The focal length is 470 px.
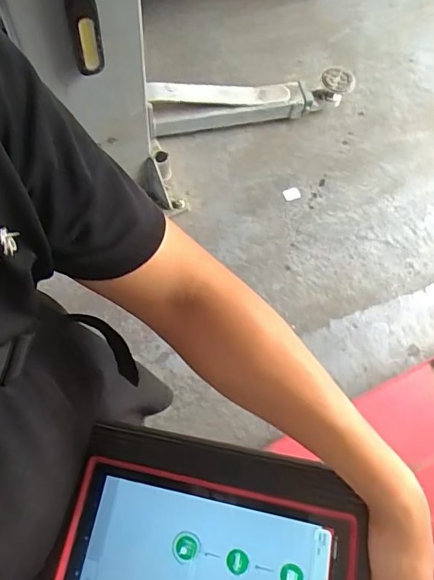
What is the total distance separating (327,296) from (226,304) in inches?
49.96

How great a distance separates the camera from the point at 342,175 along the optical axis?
164.9 cm

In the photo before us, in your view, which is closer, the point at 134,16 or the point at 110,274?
the point at 110,274

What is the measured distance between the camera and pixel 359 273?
1591 mm

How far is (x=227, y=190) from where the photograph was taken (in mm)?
1668

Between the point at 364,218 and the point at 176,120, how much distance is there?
2.429 feet

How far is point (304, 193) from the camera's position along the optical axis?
1.687 metres

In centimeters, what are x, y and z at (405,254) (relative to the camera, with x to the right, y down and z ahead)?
(64.6, -12.3, 163.0)

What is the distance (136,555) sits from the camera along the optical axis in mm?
398

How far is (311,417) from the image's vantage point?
0.348 m

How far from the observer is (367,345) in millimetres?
1481

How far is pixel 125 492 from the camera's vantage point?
0.420 meters

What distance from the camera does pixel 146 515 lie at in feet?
1.341

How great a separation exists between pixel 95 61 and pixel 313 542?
100.8 cm

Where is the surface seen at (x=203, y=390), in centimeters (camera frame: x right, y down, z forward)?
(-4.1, 30.0, 138.8)

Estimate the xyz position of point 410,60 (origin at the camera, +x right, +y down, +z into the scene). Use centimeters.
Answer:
(81.8, -97.1, 201.6)

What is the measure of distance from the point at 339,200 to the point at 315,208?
0.088m

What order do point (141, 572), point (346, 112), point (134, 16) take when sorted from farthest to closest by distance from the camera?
point (346, 112) > point (134, 16) > point (141, 572)

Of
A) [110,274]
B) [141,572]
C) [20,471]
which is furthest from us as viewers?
[141,572]

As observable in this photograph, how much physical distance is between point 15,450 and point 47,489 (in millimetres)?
71

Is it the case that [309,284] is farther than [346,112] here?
No

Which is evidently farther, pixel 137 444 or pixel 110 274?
pixel 137 444

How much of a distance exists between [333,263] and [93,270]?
138.9 centimetres
